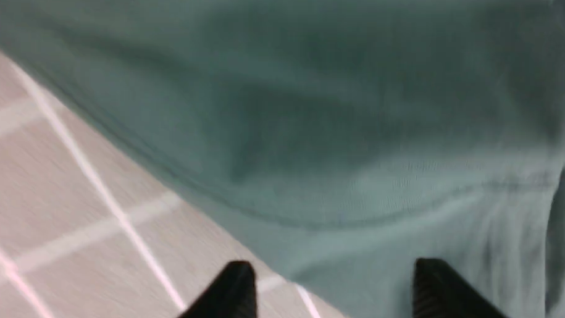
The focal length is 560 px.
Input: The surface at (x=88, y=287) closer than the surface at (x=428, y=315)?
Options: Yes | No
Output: No
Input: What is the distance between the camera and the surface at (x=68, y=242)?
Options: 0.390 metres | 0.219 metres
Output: 0.219 metres
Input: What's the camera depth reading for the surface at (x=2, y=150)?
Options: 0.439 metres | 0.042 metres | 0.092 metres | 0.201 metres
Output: 0.201 metres
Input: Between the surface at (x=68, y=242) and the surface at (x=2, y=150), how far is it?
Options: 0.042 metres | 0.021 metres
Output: 0.042 metres
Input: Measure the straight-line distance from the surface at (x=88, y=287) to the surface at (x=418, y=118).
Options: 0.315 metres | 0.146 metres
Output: 0.146 metres
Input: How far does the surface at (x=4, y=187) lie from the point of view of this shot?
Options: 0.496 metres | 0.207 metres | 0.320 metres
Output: 0.207 metres
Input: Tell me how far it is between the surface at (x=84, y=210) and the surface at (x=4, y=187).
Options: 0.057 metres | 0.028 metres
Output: 0.028 metres
